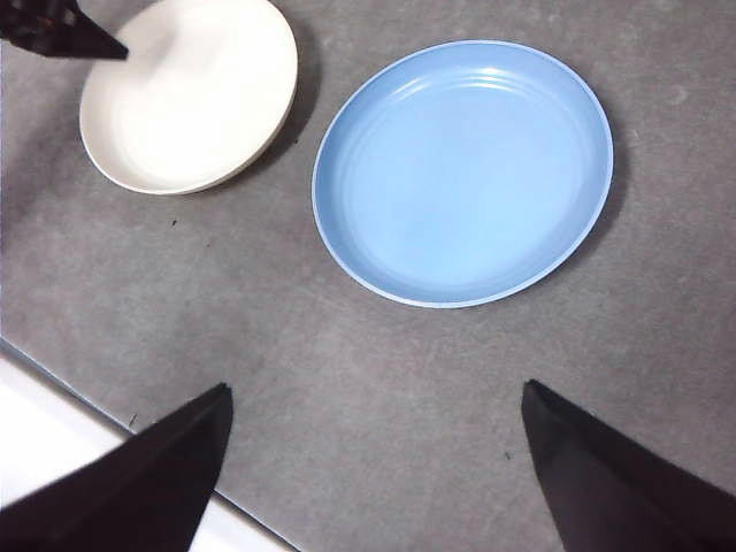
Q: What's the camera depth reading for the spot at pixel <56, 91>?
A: 21.0 inches
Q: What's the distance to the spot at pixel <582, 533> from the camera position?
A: 3.7 inches
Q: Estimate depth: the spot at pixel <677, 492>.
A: 3.0 inches
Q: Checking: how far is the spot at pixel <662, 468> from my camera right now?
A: 3.2 inches
